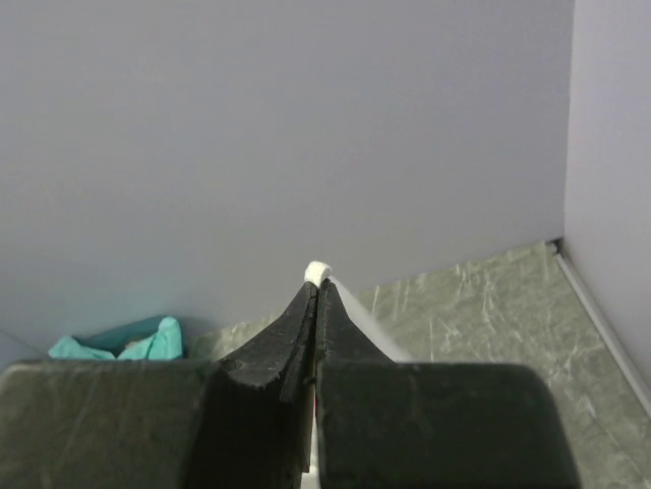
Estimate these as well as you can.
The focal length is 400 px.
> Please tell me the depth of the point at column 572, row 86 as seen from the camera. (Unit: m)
0.530m
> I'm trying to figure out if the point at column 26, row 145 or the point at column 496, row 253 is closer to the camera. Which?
The point at column 26, row 145
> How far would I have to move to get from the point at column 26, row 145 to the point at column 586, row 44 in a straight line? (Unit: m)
0.747m
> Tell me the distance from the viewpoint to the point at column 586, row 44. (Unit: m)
0.467m
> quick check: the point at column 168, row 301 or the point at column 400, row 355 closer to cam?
The point at column 400, row 355
